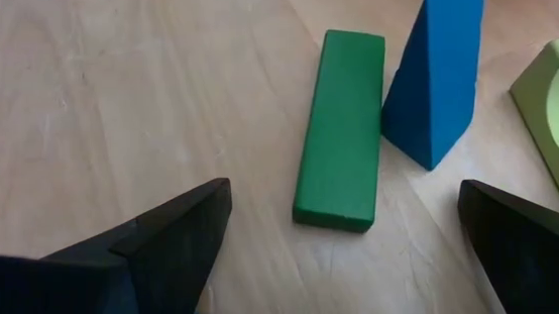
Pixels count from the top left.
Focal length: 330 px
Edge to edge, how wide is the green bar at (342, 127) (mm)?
23 mm

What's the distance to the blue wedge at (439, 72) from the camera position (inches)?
3.6 in

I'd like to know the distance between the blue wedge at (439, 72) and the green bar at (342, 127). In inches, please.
1.3 in

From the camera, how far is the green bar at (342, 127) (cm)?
10.6 cm

